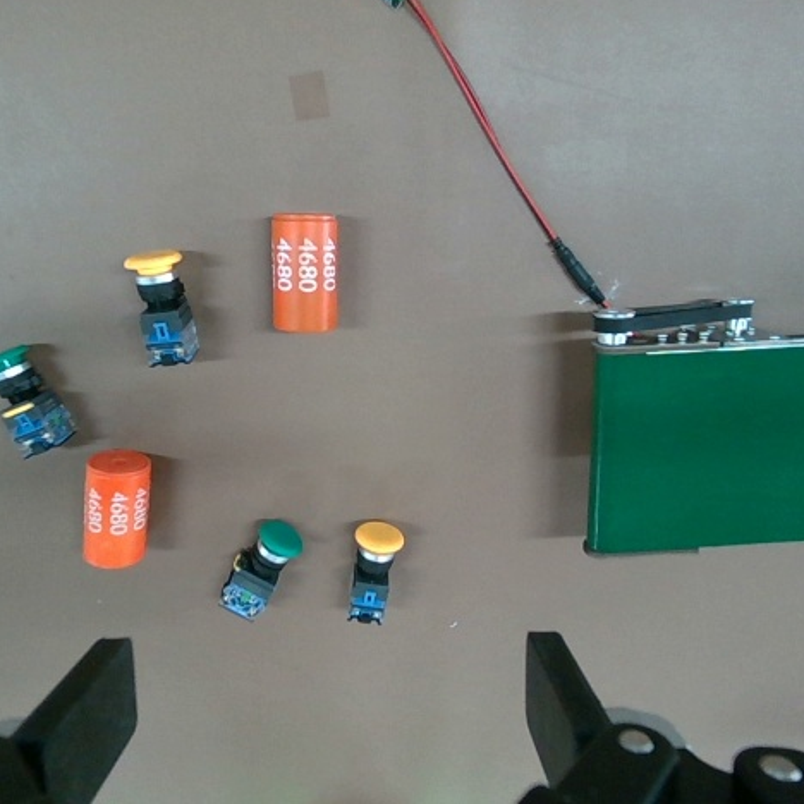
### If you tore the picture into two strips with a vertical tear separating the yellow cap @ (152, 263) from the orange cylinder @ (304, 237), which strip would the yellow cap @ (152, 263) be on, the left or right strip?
left

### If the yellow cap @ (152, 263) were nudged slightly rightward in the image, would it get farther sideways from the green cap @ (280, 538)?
no

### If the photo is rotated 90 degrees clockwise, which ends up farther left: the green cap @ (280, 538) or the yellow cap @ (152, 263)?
the green cap

